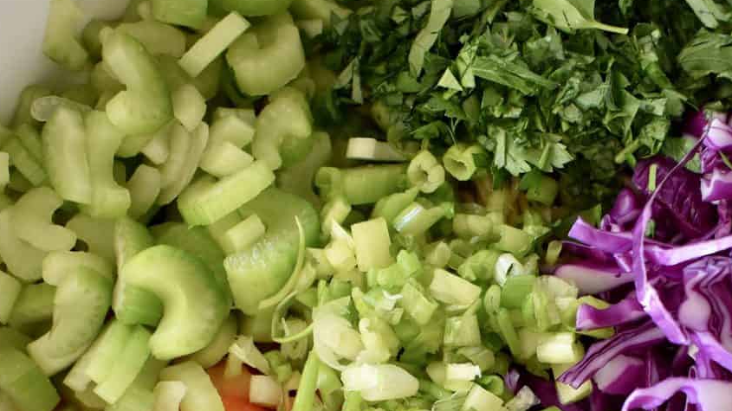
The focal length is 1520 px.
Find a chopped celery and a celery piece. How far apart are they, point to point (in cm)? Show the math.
Chopped celery: pixel (178, 299), depth ≈ 31.6 cm
Celery piece: pixel (270, 249), depth ≈ 32.3 cm
Offset across the image ≈ 2.1 cm
Depth offset = 32.3 - 31.6 = 0.7 cm
Straight-line distance = sqrt(offset across the image^2 + depth offset^2) = sqrt(2.1^2 + 0.7^2) = 2.2 cm
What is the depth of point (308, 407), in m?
0.323
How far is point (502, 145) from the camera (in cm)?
32.6
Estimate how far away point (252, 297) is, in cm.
32.5
